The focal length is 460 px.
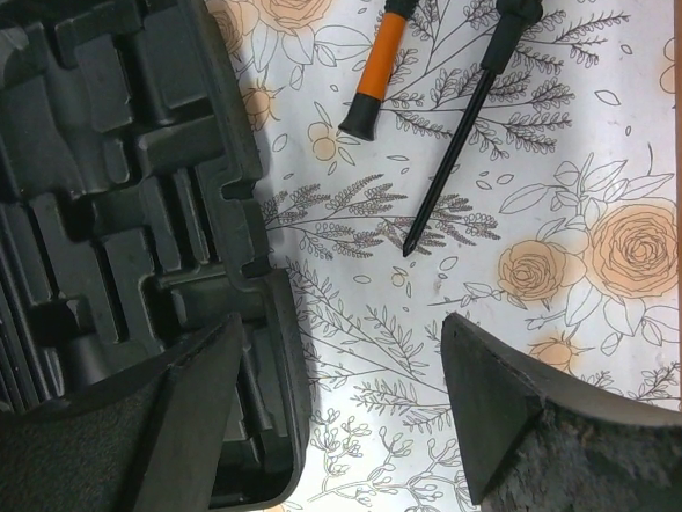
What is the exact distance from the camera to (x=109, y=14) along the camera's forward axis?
0.677ft

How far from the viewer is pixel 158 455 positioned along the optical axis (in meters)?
0.083

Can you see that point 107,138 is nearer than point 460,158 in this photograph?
No

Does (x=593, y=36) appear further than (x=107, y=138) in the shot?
No

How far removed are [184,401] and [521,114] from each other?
162 millimetres

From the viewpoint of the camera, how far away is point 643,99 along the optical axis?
17.1cm

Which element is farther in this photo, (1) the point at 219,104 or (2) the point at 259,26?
(2) the point at 259,26

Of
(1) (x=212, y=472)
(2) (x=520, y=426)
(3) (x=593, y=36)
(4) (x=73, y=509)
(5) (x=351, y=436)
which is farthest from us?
(5) (x=351, y=436)

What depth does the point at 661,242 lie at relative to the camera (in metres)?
0.176

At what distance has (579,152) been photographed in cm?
17.9

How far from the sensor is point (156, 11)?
0.202 meters

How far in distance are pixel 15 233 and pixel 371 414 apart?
198 millimetres

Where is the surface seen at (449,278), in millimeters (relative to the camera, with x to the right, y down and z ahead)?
(48, 10, 199)

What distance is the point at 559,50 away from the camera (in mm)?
175

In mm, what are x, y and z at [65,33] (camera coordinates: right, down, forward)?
(-132, -106, 217)

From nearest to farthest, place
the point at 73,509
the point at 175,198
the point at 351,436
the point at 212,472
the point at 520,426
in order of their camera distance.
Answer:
the point at 73,509 < the point at 520,426 < the point at 212,472 < the point at 175,198 < the point at 351,436

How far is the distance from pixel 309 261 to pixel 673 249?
0.150m

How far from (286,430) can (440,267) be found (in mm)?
100

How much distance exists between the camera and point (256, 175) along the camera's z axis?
194 mm

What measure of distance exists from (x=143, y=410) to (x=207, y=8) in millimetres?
193

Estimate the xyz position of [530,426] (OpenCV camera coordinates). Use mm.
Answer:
(33, 30, 78)

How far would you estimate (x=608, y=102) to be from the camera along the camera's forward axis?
174mm

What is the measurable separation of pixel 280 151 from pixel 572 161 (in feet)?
0.406
